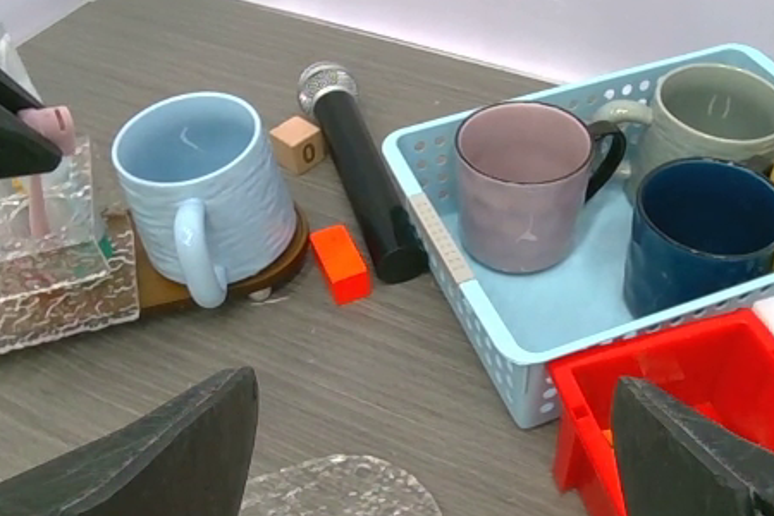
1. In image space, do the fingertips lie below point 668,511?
no
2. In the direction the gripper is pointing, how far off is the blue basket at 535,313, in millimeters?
232 millimeters
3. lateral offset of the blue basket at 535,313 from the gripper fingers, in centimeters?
right 6.5 centimeters
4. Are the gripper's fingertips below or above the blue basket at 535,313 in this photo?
below
